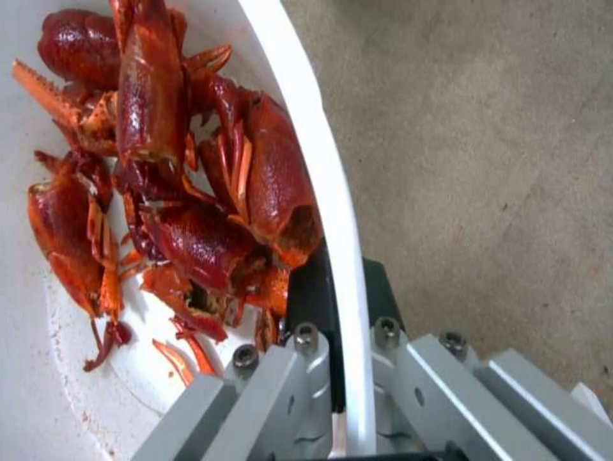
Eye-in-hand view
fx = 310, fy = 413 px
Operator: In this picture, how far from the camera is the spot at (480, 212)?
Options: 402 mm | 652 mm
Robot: 652 mm
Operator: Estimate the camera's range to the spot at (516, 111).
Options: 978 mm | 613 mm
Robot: 613 mm
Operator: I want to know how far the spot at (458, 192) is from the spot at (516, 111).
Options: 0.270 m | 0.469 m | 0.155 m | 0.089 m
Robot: 0.155 m
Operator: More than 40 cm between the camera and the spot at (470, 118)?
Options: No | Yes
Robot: Yes
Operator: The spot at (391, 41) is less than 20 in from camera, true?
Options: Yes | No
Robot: No
